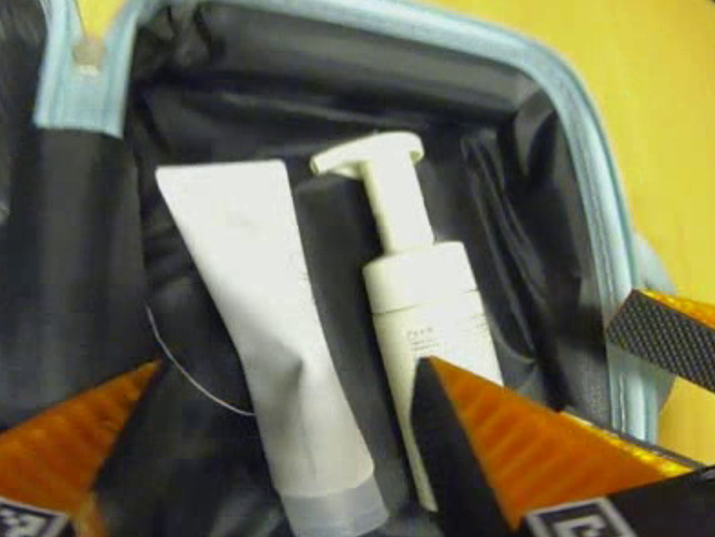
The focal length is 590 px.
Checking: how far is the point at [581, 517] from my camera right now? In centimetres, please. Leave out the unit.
7.9

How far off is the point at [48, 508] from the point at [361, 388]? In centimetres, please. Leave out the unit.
15.6

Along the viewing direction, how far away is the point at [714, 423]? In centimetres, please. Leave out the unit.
35.5

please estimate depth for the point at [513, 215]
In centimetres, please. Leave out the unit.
27.4

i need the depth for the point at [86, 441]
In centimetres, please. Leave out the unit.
10.9

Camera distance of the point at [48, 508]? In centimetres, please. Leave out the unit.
8.2

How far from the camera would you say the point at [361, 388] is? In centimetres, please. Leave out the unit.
22.9

